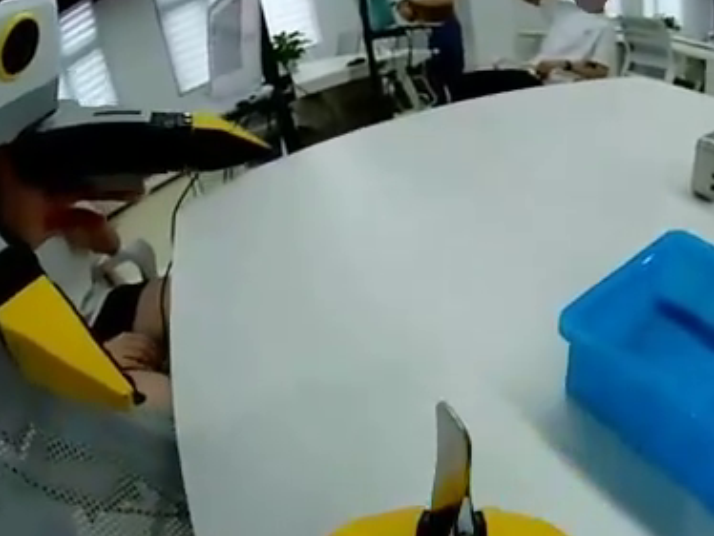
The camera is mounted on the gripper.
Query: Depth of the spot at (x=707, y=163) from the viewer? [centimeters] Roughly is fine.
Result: It's 27 cm away.
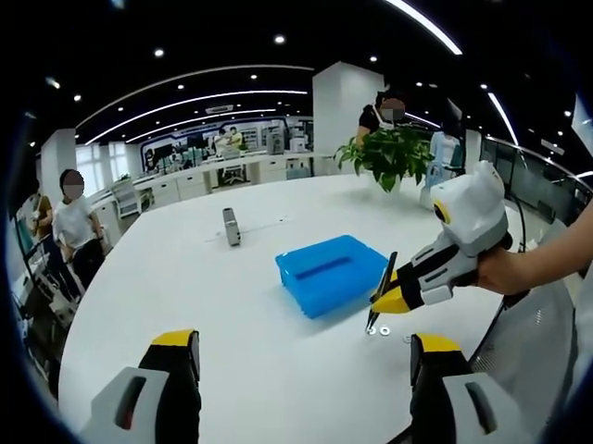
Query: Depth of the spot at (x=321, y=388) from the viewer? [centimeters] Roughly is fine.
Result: It's 18 cm away.
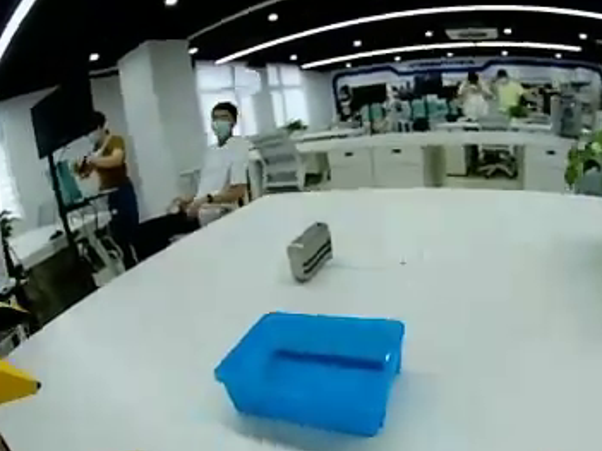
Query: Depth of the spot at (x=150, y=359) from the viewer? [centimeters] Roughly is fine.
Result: It's 53 cm away.
